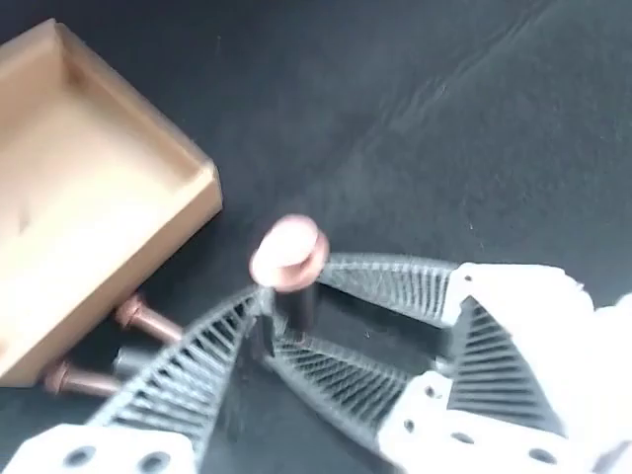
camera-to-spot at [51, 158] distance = 27.7 centimeters
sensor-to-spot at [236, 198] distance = 29.6 centimeters
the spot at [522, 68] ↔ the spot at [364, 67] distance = 13.9 centimeters
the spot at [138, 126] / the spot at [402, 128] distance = 18.7 centimeters
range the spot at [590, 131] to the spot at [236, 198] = 29.1 centimeters
